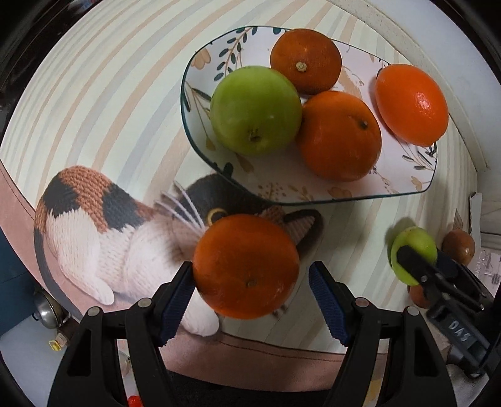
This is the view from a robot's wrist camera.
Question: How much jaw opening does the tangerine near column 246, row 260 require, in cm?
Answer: I'd put it at 5.9 cm.

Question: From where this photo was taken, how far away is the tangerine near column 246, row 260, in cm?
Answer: I'd estimate 9.2 cm.

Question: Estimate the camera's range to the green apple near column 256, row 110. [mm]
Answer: Depth: 81 mm.

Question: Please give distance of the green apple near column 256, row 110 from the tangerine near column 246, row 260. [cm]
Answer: About 7.2 cm.

